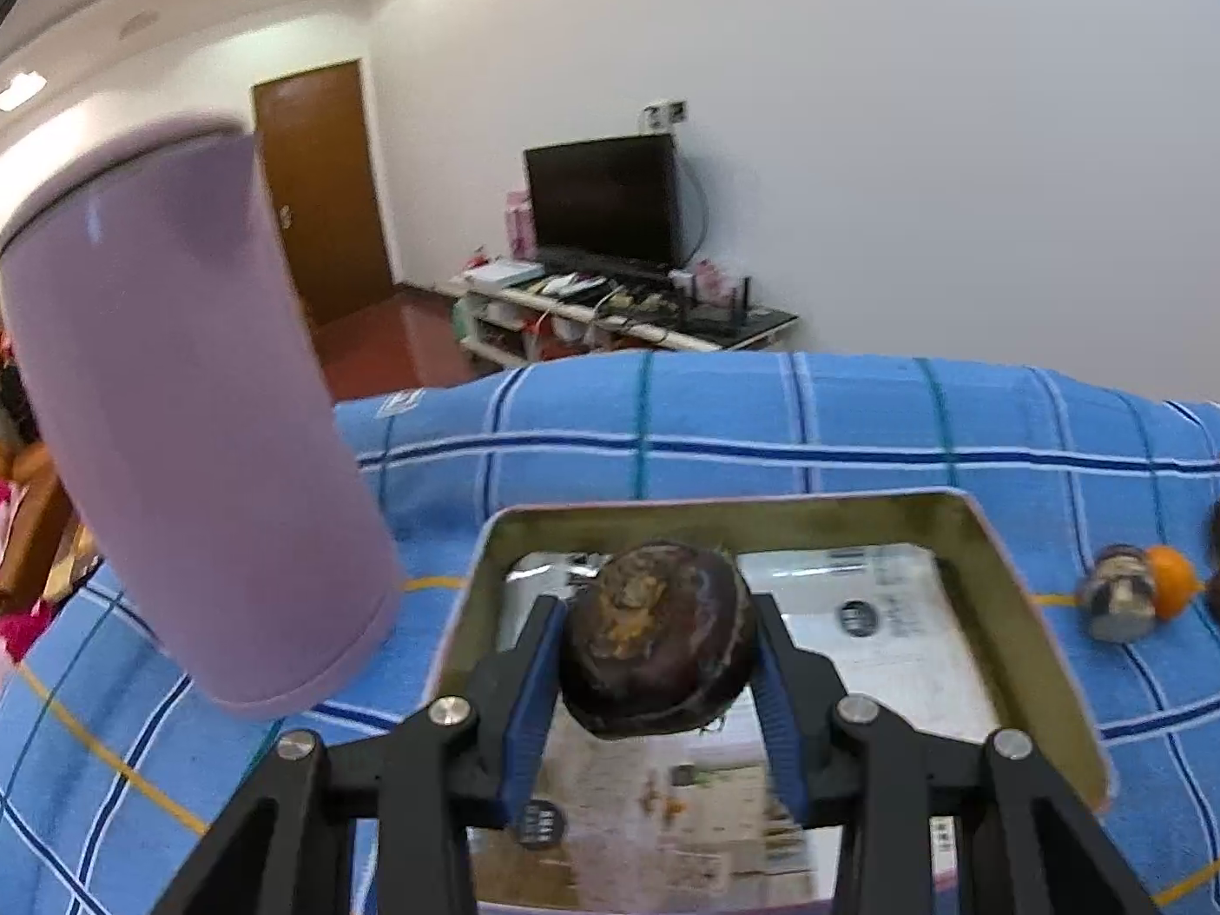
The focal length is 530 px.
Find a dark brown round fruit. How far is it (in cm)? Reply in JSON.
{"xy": [661, 632], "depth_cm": 9.7}
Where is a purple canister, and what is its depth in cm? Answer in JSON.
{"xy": [227, 420], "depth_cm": 13.4}
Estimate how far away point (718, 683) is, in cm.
9.2
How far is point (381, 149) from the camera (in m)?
3.127
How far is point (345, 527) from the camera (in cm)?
19.6
